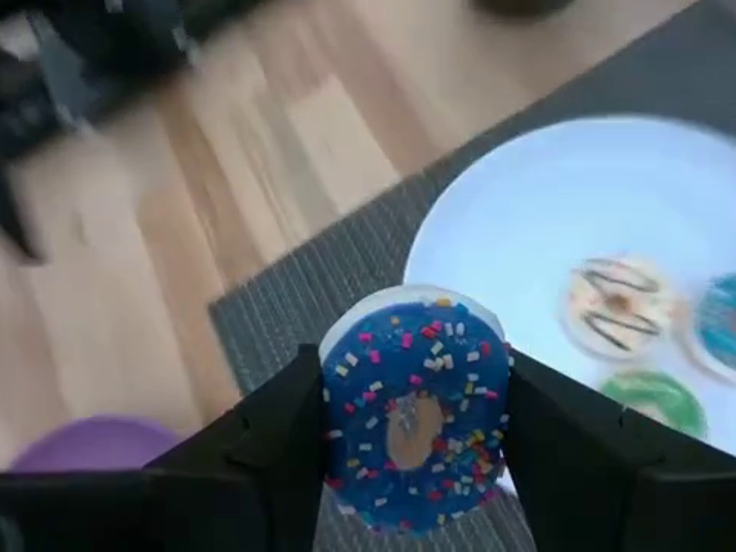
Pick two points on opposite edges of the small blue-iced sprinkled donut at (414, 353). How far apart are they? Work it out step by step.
Physical size ≈ 3.3 cm
Edges: (327, 409), (503, 409)
Size in the image = 503 - 327 = 176 px
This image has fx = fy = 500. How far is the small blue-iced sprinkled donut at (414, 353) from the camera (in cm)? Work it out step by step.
Depth = focal length · physical size / size in the image = 500 · 3.3 / 176 = 9.4 cm
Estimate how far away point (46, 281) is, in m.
0.360
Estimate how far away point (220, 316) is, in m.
0.310
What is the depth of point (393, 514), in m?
0.095
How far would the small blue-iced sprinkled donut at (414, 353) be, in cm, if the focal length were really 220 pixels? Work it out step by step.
Depth = focal length · physical size / size in the image = 220 · 3.3 / 176 = 4.1 cm
